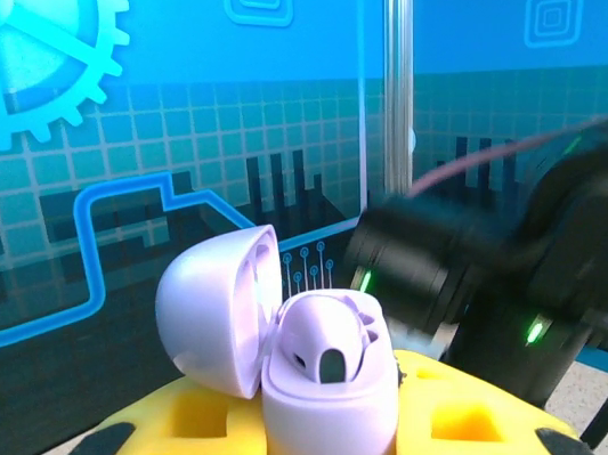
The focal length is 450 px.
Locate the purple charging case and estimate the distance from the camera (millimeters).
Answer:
(327, 387), 59 millimeters

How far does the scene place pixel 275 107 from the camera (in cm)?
65.9

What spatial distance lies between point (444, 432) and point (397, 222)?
0.160 meters

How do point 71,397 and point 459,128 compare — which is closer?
point 71,397

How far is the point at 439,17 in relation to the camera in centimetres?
71.8

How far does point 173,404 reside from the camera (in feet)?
0.220

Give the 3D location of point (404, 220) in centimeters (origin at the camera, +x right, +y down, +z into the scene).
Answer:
(5.0, -0.3, 21.9)

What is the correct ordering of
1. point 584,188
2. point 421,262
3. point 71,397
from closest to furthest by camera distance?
point 584,188, point 421,262, point 71,397

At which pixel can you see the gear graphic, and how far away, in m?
(31, 33), 0.450 m

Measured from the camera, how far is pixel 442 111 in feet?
2.481

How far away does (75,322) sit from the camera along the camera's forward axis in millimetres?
530

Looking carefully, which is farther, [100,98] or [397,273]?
[100,98]

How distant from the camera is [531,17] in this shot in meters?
0.612

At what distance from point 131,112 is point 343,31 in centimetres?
37.7

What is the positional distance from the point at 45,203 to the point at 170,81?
202mm

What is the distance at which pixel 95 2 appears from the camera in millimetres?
481

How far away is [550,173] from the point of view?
17.8 cm

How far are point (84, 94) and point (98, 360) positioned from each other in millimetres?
315

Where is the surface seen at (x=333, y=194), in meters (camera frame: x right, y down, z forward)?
(0.052, -0.058, 0.770)
